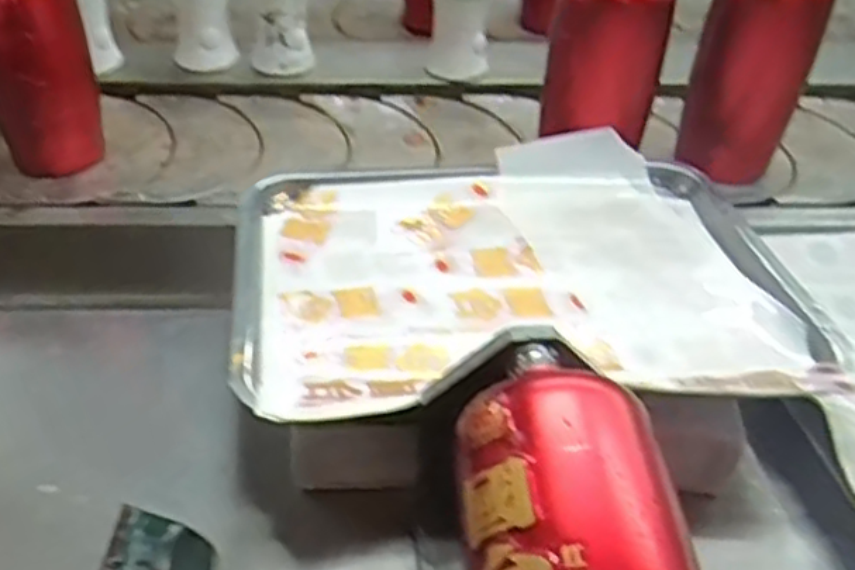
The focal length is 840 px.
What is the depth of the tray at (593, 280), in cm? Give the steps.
Edges: (228, 354), (835, 331)
Physical size ≈ 39.2 cm
Size in pixels = √((835 - 228)² + (354 - 331)²) = 607 px
Distance from the camera = focal length × physical size / size in pixels = 840 × 39.2 / 607 = 54.2 cm
